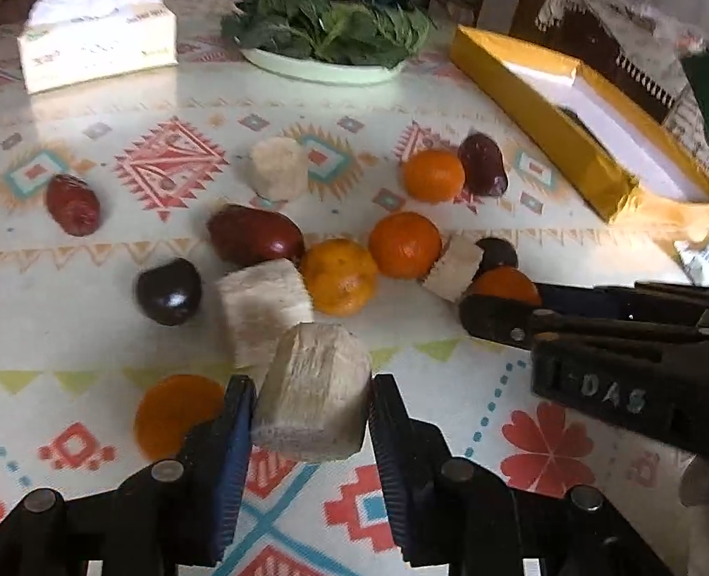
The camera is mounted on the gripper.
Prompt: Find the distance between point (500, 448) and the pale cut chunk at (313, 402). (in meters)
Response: 0.103 metres

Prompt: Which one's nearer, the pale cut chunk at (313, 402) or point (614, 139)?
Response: the pale cut chunk at (313, 402)

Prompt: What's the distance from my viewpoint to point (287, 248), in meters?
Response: 0.183 metres

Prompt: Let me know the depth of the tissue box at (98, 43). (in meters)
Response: 0.271 metres

